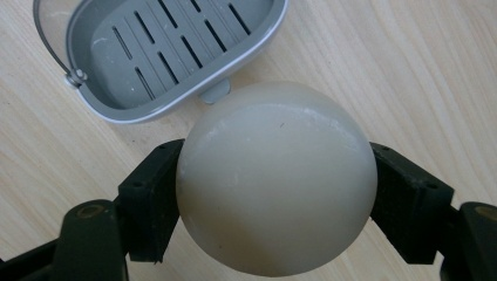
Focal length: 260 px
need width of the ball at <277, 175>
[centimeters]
6.3 cm
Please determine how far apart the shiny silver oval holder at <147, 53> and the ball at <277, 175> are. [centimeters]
11.9 cm
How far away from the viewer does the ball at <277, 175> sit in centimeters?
7.4 cm
